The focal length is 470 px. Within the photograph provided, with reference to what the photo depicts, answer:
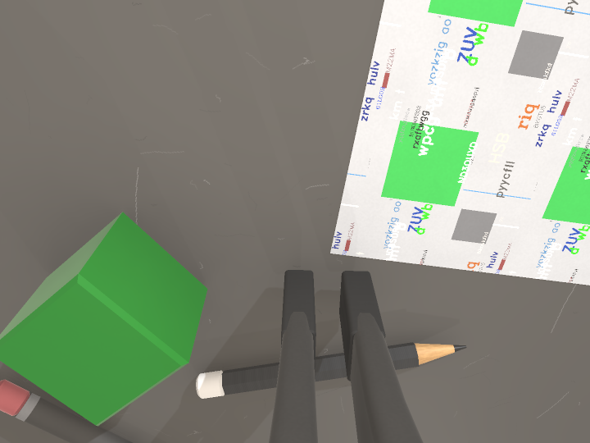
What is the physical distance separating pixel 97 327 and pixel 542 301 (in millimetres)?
145

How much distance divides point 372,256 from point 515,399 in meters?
0.091

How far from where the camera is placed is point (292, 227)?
0.498 feet

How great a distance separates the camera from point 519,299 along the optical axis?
0.166 metres

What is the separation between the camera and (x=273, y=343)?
17.3 centimetres

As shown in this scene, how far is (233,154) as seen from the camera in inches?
5.53

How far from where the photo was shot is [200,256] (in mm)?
156

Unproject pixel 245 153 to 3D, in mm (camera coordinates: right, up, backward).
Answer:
(-15, 20, -140)

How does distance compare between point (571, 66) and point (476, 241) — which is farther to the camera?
point (476, 241)

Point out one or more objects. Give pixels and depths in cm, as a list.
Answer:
- cube [106, 323]: 12.1 cm
- pencil [323, 369]: 16.9 cm

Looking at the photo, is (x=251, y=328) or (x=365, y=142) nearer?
(x=365, y=142)

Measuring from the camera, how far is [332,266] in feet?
0.520

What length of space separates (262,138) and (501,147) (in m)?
0.071

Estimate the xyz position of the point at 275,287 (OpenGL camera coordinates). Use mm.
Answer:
(-7, -23, -162)

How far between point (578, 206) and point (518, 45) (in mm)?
57

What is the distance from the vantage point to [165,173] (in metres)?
0.143

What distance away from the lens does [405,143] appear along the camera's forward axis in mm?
140
